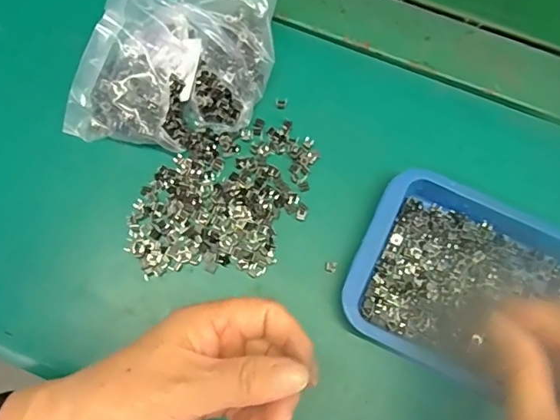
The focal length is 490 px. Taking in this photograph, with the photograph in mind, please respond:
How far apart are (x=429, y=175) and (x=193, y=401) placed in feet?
0.69

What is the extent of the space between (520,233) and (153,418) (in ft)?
0.88

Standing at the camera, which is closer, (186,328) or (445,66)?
(186,328)

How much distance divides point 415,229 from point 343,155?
7.3cm

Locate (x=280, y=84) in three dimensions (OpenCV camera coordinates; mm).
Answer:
(0, -93, 364)

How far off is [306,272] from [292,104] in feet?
0.41

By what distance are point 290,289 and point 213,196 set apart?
8.4 cm

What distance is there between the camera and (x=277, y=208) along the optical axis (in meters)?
0.34

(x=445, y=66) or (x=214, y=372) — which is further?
(x=445, y=66)

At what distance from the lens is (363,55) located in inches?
14.74

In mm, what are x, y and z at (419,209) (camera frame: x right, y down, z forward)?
(96, 0, 343)

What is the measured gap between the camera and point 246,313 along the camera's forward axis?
24.3 centimetres

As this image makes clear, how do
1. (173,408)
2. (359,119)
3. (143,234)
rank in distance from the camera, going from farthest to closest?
1. (359,119)
2. (143,234)
3. (173,408)

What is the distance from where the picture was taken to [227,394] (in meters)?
0.22

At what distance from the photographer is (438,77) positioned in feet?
1.22

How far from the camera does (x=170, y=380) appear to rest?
0.22m

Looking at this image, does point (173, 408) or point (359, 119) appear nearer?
point (173, 408)

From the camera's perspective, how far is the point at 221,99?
1.131ft

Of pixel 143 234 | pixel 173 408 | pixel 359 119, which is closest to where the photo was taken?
pixel 173 408

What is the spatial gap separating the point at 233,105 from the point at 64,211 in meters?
0.67

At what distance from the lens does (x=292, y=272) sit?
0.34 m

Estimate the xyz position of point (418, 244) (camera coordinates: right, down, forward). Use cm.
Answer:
(9.3, 2.4, 33.6)

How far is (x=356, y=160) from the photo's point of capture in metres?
0.35
